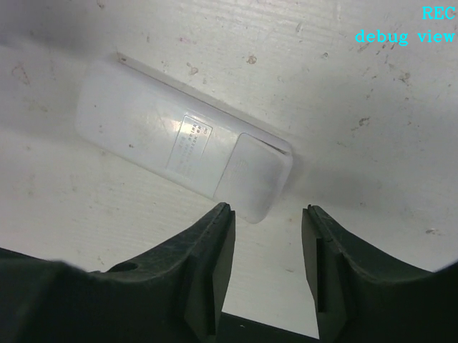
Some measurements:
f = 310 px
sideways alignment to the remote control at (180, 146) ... Left: 0.054 m.
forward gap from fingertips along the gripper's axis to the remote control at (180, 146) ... 0.051 m.
